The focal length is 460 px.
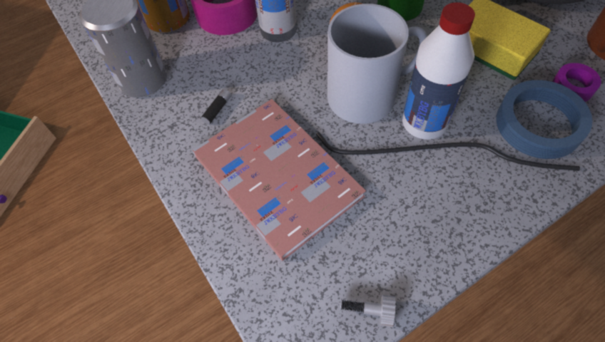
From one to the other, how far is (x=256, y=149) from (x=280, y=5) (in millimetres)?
200

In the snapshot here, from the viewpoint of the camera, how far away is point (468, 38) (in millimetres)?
445

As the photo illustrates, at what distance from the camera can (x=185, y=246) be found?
4.523ft

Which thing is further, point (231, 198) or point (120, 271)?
point (120, 271)

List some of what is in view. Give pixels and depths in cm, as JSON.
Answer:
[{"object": "battery", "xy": [215, 106], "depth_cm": 57.9}, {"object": "can", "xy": [125, 45], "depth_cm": 53.0}, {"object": "bolt", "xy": [374, 308], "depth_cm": 43.7}]

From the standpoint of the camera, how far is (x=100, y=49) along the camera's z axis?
0.54 meters

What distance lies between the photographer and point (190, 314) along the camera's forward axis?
127.4cm

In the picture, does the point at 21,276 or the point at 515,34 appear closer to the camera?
the point at 515,34

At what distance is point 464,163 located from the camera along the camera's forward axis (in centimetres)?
53.8

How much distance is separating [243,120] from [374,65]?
0.18 metres

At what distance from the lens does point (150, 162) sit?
556mm

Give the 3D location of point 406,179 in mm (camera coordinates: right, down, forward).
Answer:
(120, 9, 530)

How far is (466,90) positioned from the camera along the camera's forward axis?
59.3cm

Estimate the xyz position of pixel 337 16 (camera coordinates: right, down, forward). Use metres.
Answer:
(0.040, -0.174, 0.514)

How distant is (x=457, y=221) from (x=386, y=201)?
79 mm

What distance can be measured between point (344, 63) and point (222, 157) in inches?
6.97

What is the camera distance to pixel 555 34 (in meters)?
0.64

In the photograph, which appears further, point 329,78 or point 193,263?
point 193,263
